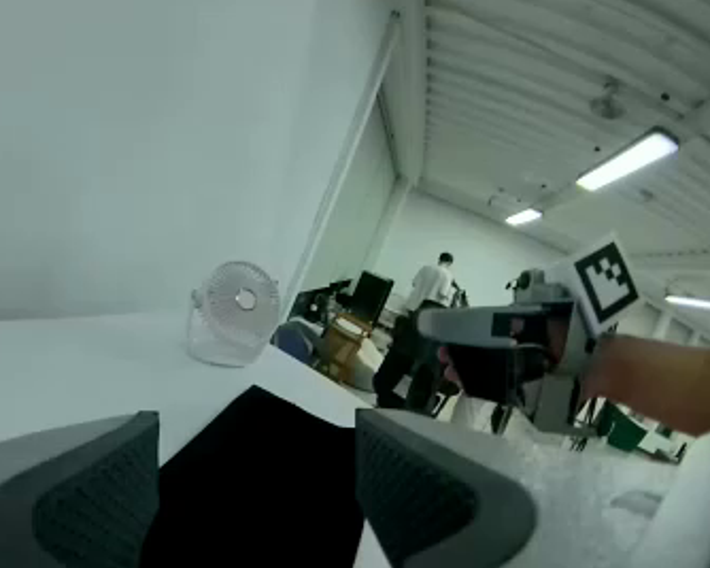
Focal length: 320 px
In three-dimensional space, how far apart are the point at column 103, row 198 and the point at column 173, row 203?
Approx. 0.208 m.
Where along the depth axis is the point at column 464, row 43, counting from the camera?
Approx. 2.029 m.
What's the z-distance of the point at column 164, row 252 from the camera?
Approx. 0.713 m.
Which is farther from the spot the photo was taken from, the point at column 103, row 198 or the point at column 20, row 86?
The point at column 103, row 198.
